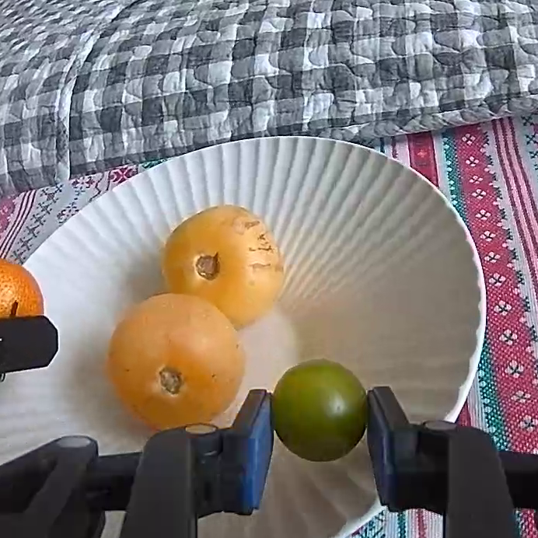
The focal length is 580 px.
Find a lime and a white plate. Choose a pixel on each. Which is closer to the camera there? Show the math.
Lime: at (320, 408), depth ≈ 13.1 cm
White plate: at (386, 239), depth ≈ 23.3 cm
Compare the depths: 13.1 < 23.3
Answer: lime
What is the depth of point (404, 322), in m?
0.204
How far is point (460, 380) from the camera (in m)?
0.166
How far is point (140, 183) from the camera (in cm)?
28.7
